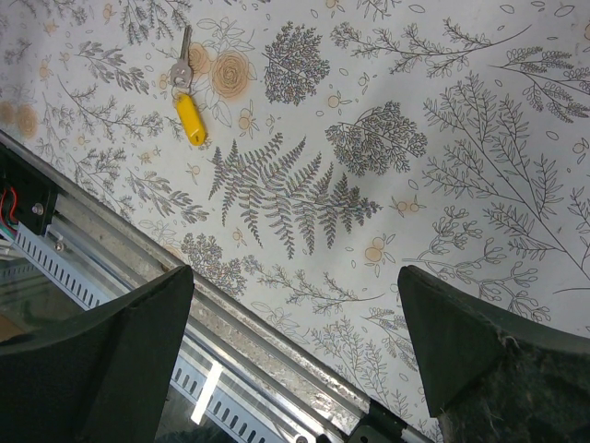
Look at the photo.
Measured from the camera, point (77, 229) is forty-two centimetres away.
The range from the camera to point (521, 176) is twenty-four centimetres.
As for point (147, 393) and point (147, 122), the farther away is point (147, 122).
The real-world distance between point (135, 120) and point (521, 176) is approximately thirty-four centimetres.
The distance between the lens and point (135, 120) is thirty-six centimetres.
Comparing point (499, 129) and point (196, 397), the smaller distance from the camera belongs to point (499, 129).
